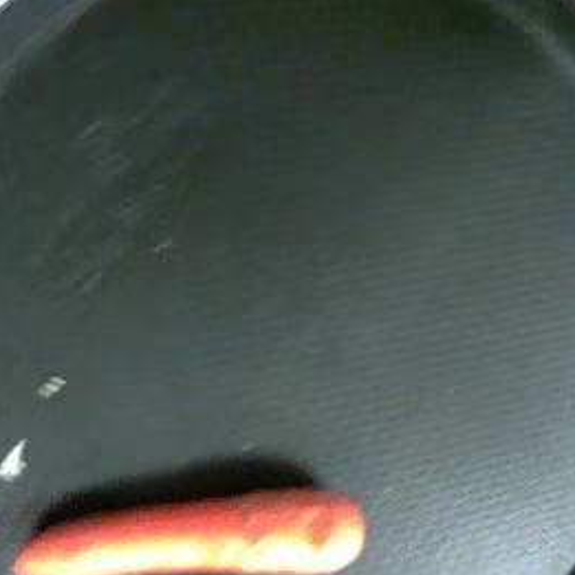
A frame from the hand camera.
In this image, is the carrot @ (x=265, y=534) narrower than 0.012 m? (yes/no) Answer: no
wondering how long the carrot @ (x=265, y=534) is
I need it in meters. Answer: Roughly 0.125 m at its longest.
